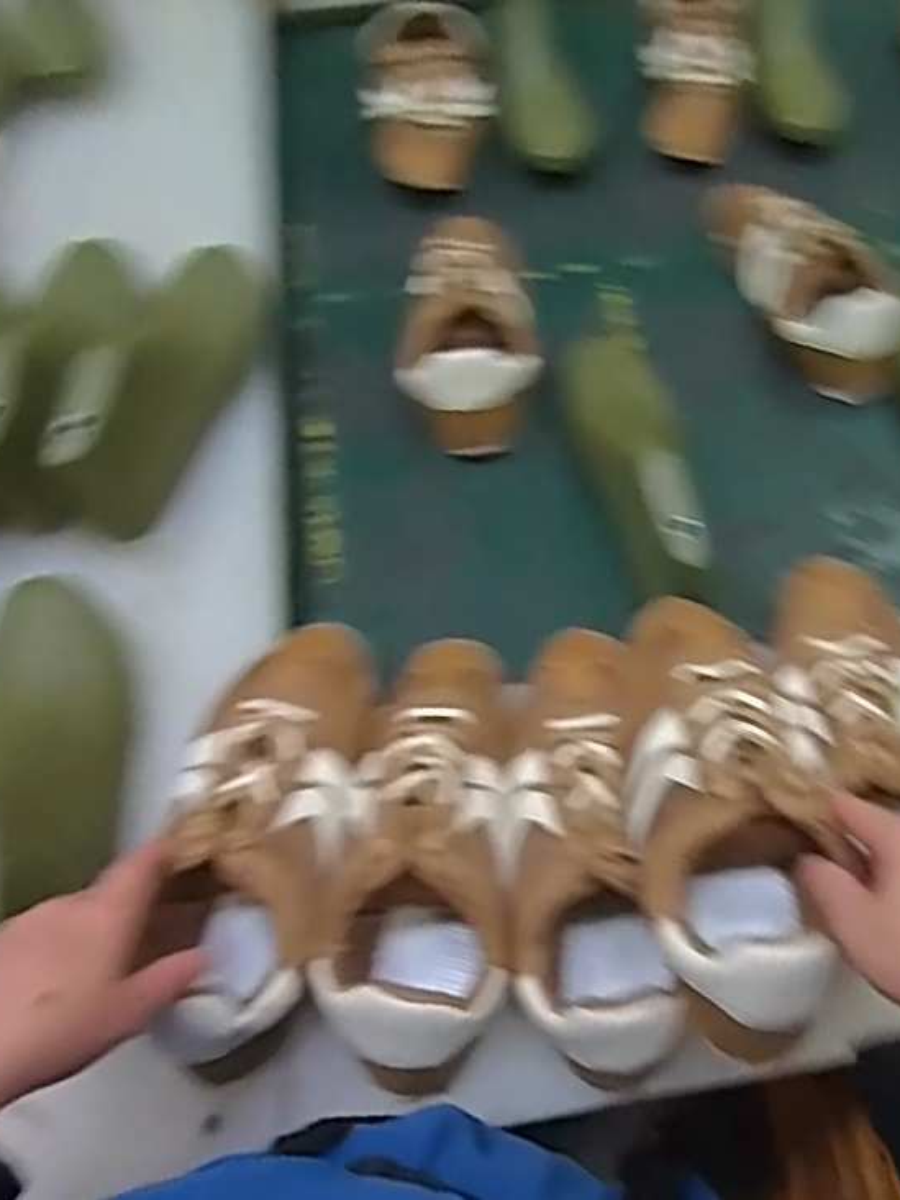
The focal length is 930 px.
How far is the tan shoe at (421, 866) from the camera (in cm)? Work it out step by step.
Opposite edges: (491, 647), (381, 1085)
Actual size across the line of sight ≈ 24.9 cm
Apparent size = √((491 - 381)² + (1085 - 647)²) = 452 px
Depth = focal length · actual size / apparent size = 930 · 24.9 / 452 = 51.2 cm
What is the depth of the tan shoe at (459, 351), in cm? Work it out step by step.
Opposite edges: (488, 220), (453, 456)
Actual size across the line of sight ≈ 19.7 cm
Apparent size = √((488 - 453)² + (456 - 220)²) = 239 px
Depth = focal length · actual size / apparent size = 930 · 19.7 / 239 = 76.7 cm
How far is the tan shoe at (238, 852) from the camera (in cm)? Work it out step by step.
Opposite edges: (308, 625), (200, 1079)
Actual size across the line of sight ≈ 26.4 cm
Apparent size = √((308 - 200)² + (1079 - 625)²) = 467 px
Depth = focal length · actual size / apparent size = 930 · 26.4 / 467 = 52.6 cm
